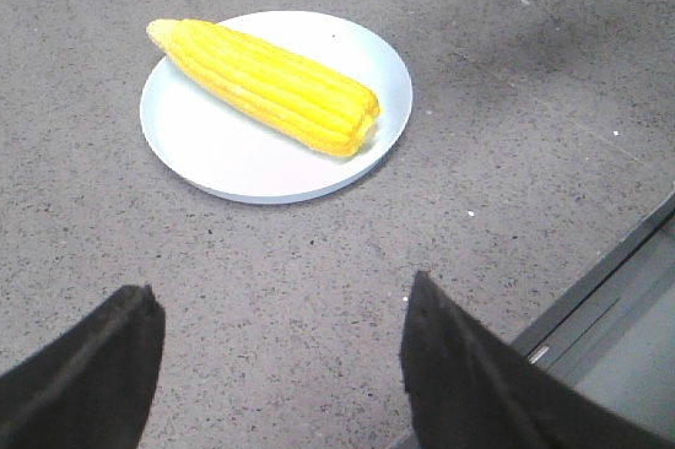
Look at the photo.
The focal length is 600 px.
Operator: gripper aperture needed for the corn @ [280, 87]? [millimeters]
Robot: 47 mm
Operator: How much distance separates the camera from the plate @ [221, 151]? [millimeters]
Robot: 395 mm
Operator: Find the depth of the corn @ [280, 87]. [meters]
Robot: 0.373 m
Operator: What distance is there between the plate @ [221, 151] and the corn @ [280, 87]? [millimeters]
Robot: 59 mm
